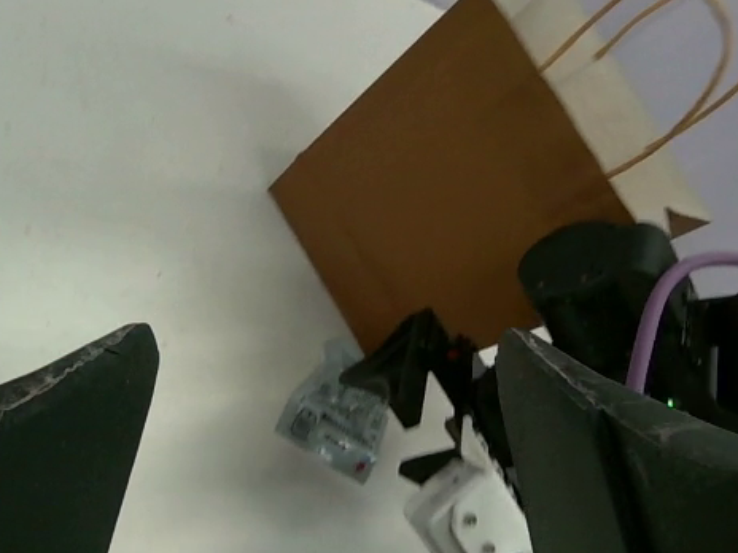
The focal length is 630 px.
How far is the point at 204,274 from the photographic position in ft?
1.60

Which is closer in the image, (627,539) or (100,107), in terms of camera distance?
(627,539)

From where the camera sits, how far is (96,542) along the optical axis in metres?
0.12

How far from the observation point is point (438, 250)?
0.47m

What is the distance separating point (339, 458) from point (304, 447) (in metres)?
0.03

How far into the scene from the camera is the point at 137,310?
44.6 cm

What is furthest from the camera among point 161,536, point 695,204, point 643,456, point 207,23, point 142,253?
point 207,23

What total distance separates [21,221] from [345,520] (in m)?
0.32

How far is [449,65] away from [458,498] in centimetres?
26.6

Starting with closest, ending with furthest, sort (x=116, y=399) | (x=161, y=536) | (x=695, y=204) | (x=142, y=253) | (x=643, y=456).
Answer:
(x=643, y=456) < (x=116, y=399) < (x=161, y=536) < (x=695, y=204) < (x=142, y=253)

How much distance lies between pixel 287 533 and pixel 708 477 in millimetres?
434

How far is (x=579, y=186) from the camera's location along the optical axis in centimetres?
38.4

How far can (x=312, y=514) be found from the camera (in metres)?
0.47

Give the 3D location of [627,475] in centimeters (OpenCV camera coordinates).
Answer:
(3.3, 2.6, 8.1)

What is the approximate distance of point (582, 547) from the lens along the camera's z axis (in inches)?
3.79

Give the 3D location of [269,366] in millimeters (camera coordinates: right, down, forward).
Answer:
(-79, 71, 495)

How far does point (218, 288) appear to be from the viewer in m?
0.49

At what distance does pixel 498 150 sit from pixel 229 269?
23.3 centimetres

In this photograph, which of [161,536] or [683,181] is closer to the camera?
[161,536]

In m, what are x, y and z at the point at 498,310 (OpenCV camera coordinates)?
(0.093, 0.025, 0.454)

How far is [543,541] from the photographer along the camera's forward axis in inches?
4.59

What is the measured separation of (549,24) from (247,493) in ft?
1.25

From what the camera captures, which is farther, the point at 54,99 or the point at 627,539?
the point at 54,99
